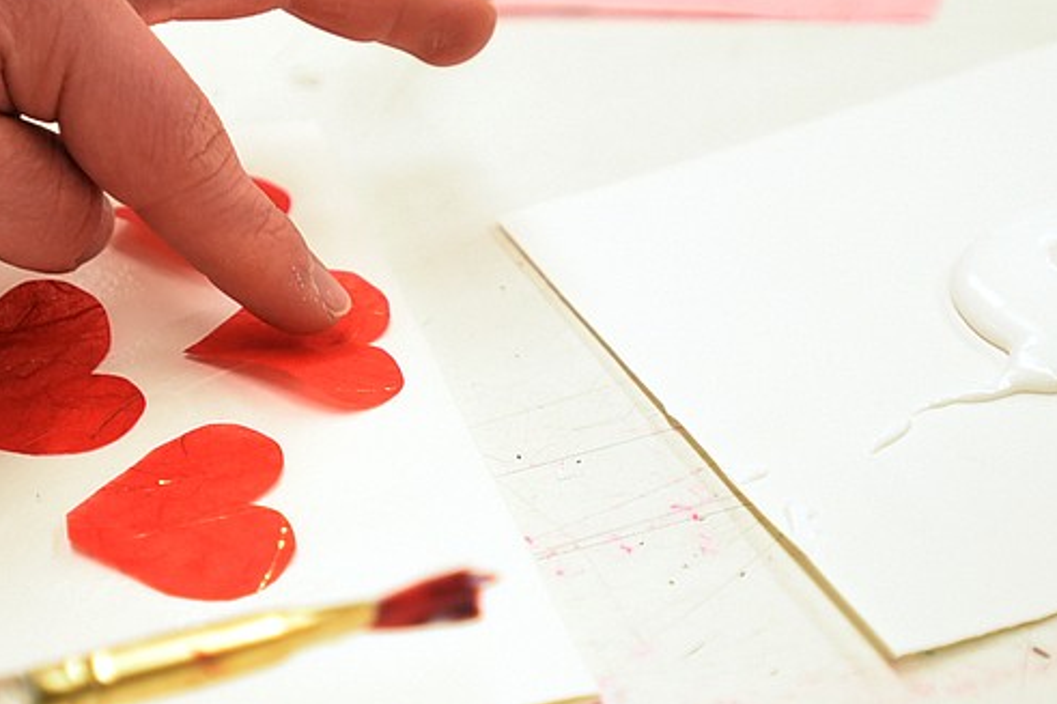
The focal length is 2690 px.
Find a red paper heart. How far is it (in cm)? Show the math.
Location: (192, 517)
Edges: (69, 534), (274, 511)
Size in pixels = √((274 − 69)² + (534 − 511)²) = 206 px
Physical size ≈ 3.3 cm
Distance from the camera = focal length × physical size ÷ size in pixels = 2690 × 3.3 ÷ 206 = 43.1 cm
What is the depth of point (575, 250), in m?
0.48
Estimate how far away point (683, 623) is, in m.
0.41
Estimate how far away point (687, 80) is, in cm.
52.3
